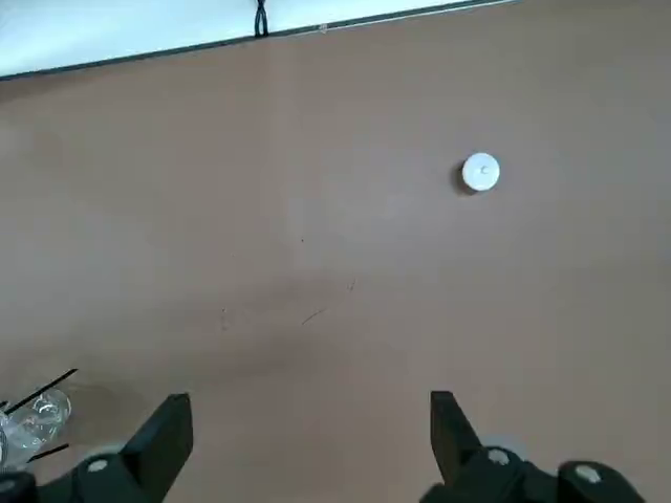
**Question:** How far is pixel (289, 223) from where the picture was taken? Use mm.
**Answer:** 600mm.

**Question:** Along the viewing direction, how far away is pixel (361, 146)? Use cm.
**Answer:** 59.7cm.

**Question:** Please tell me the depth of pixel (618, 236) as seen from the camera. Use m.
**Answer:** 0.600m.

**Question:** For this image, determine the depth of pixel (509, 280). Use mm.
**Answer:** 602mm.

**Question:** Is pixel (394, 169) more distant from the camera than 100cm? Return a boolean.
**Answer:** False

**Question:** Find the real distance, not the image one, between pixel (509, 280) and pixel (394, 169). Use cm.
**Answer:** 23.7cm.

